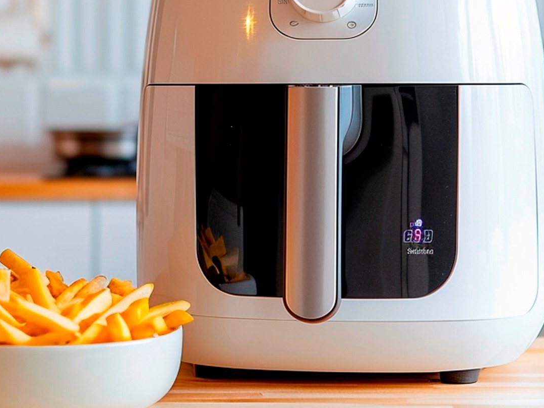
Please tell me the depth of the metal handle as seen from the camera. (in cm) 93.7
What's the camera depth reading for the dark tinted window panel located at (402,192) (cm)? 95.6
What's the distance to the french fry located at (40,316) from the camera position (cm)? 83.1
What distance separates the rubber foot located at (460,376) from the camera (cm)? 96.7
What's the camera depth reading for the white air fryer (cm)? 94.6
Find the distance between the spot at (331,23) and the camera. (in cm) 94.9
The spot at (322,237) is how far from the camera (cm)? 93.7
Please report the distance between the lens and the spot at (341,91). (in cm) 94.2
